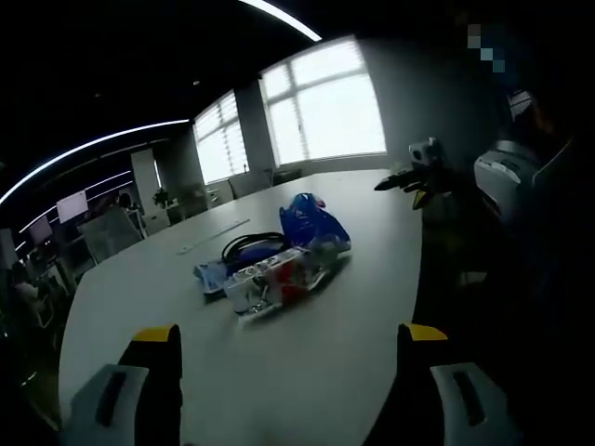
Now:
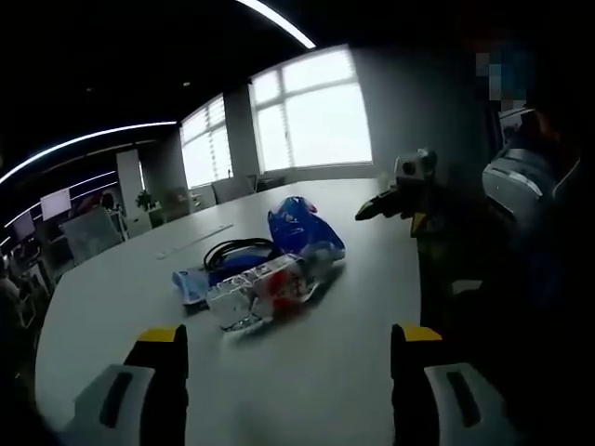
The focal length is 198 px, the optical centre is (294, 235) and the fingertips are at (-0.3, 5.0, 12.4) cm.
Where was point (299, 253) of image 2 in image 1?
[306, 246]
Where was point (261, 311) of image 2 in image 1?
[272, 297]
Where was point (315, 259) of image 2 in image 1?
[321, 251]
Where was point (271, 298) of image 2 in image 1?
[280, 286]
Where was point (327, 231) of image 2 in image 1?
[334, 225]
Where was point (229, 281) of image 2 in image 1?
[243, 271]
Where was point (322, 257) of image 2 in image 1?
[327, 249]
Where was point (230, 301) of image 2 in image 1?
[243, 289]
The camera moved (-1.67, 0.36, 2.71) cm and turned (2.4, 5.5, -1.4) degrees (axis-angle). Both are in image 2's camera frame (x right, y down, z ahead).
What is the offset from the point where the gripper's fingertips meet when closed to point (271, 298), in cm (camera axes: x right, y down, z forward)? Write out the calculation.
In image 1: (280, 286)
Lens distortion: small
With the camera's turn undone = (280, 286) rotated by (-2.4, -5.5, 1.4) degrees = (259, 295)
Disparity in x = 259 - 271 = -12 px
Pixels from centre = 259 - 294 = -35 px
Depth = (focal length * move right - pixels from centre * move ahead) / disparity = (198 * (-1.67) - (-35) * 2.71) / (-12) = (-330.66 - (-94.85)) / (-12) = -235.81 / (-12) = 19.7 cm
Right of the camera ≈ -2.4 cm
Down from the camera ≈ 6.6 cm
Offset = (right, down, depth) - fingertips = (-2.4, 6.6, 19.7) - (-0.3, 5.0, 12.4) = (-2.1, 1.6, 7.3) cm
Between the fingers? no
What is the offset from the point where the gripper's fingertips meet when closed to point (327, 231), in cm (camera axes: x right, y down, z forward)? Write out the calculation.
In image 1: (334, 225)
Lens distortion: small
With the camera's turn undone = (334, 225) rotated by (-2.4, -5.5, 1.4) degrees = (315, 234)
Disparity in x = 315 - 327 = -12 px
Pixels from centre = 315 - 294 = 21 px
Depth = (focal length * move right - pixels from centre * move ahead) / disparity = (198 * (-1.67) - 21 * 2.71) / (-12) = (-330.66 - 56.91) / (-12) = -387.57 / (-12) = 32.3 cm
Right of the camera = (x - centre x) * depth / focal length = (327 - 294) * 32.3 / 198 = 5.4 cm
Down from the camera = (y - centre y) * depth / focal length = (231 - 235) * 32.3 / 198 = -0.7 cm
Offset = (right, down, depth) - fingertips = (5.4, -0.7, 32.3) - (-0.3, 5.0, 12.4) = (5.7, -5.7, 19.9) cm
Between the fingers? no
